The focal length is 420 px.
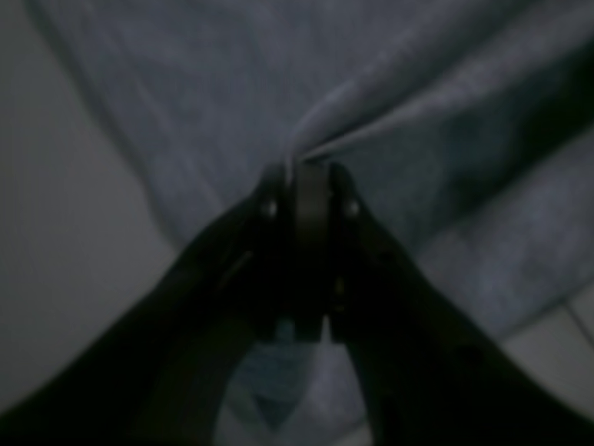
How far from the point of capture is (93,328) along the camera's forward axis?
0.209 meters

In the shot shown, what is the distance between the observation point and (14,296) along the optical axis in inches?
8.94

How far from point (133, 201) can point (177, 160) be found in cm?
3.1

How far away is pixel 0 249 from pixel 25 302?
3.4 centimetres

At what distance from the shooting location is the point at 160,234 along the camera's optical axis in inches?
7.85

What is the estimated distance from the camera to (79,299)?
21.3cm

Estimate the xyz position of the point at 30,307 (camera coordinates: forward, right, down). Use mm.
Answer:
(223, -141, 44)

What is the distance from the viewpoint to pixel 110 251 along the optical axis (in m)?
0.208

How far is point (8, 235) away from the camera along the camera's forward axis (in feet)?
0.752

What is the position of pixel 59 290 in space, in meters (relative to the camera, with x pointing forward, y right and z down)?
(0.217, -0.122, 0.035)

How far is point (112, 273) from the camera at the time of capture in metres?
0.207

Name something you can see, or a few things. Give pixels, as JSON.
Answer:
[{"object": "cloth", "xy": [419, 84]}]

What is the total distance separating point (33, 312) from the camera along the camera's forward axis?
0.222 meters
